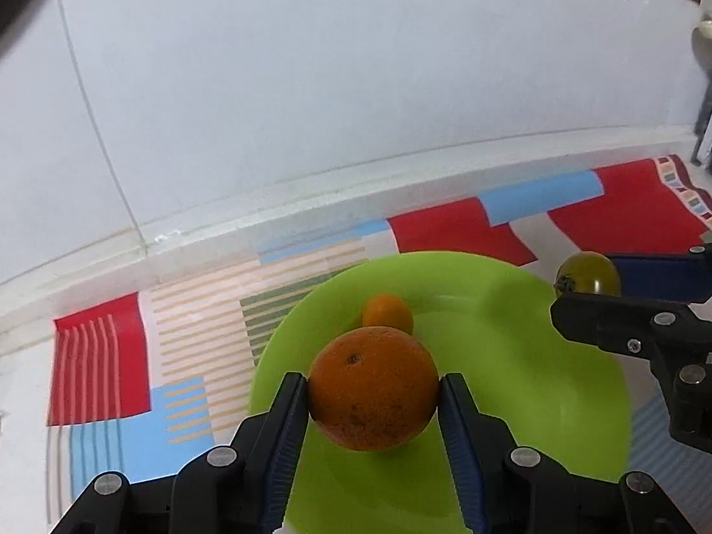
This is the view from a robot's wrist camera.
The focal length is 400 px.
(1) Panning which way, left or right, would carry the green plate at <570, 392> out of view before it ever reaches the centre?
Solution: Left.
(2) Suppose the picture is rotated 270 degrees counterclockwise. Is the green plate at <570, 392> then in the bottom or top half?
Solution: Bottom.
